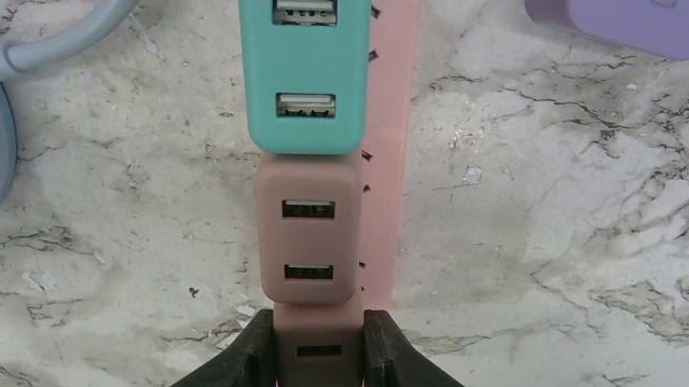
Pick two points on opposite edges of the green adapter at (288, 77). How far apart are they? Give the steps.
True span: about 2.5 cm
Edges: (245, 77), (367, 77)
Span in the image = 367 - 245 = 122 px
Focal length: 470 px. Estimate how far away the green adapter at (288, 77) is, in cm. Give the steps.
Distance from the camera = focal length * true span / span in the image = 470 * 2.5 / 122 = 9.6 cm
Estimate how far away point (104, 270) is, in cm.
20.5
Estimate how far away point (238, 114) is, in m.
0.171
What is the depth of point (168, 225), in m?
0.194
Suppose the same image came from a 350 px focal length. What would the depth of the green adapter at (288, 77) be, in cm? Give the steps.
Distance from the camera = focal length * true span / span in the image = 350 * 2.5 / 122 = 7.2 cm
